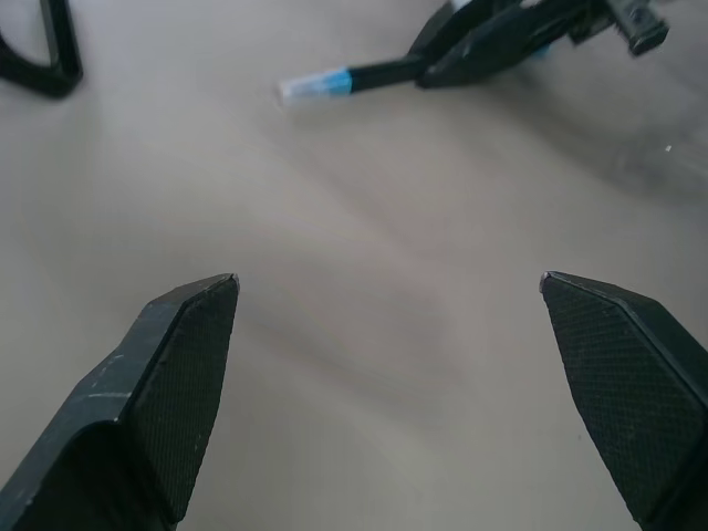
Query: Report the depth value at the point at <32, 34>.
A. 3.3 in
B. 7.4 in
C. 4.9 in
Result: B
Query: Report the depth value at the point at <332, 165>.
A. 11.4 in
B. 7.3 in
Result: B
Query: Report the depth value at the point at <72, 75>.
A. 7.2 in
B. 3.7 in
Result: A
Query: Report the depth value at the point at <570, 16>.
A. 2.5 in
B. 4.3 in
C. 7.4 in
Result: C
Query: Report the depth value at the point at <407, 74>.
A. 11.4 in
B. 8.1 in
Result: B
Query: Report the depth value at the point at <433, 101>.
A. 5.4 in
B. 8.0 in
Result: B
